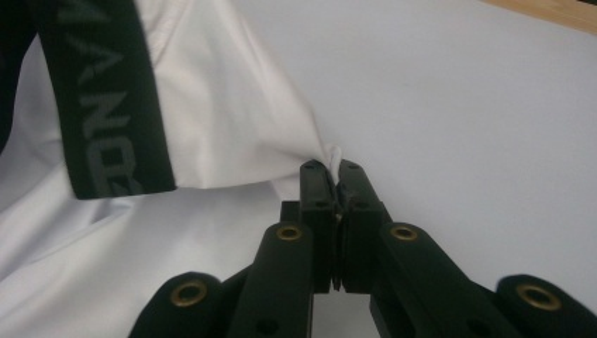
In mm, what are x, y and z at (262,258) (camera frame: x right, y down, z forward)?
(-7, 19, 65)

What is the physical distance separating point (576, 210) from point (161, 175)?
215mm

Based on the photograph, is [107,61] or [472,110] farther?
[472,110]

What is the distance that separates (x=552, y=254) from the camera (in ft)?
0.511

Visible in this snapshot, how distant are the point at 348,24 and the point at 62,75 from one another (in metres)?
0.235

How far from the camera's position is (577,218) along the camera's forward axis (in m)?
0.166

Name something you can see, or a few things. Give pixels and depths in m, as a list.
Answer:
- white garment (233, 111): 0.128 m

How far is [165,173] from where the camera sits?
0.398 feet

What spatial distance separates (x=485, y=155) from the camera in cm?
19.1

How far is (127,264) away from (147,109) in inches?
3.60

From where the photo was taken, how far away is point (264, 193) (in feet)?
0.590

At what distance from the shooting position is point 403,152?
194mm

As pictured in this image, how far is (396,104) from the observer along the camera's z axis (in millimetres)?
218

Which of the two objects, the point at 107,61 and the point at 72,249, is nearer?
the point at 107,61

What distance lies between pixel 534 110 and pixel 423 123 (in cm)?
8.0

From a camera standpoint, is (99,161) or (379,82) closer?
(99,161)

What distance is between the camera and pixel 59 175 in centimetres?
17.7

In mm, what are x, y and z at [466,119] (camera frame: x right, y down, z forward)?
(116, -34, 209)
